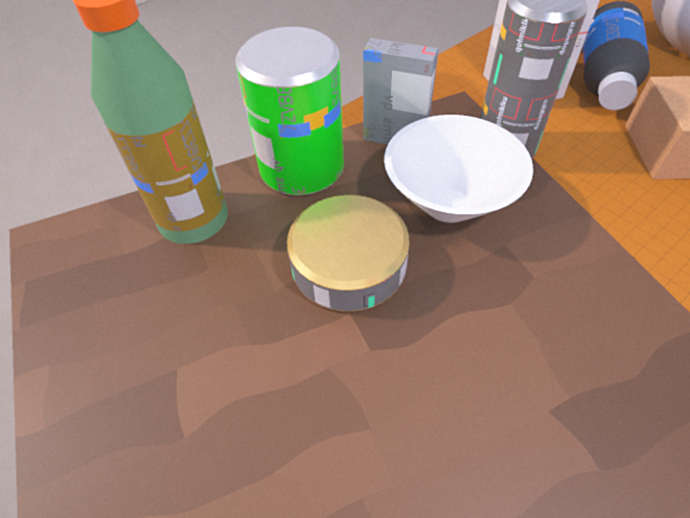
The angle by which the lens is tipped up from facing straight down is 37 deg.
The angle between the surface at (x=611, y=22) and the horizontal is 25 deg.
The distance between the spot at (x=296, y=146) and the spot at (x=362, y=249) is 9.8cm.
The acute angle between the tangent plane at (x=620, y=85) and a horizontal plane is 89 deg.
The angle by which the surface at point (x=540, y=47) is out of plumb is 0 deg.
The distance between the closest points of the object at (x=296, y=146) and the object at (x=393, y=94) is 2.8cm.
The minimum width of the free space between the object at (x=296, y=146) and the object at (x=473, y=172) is 4.0cm.
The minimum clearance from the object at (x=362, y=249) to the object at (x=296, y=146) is 3.5cm.
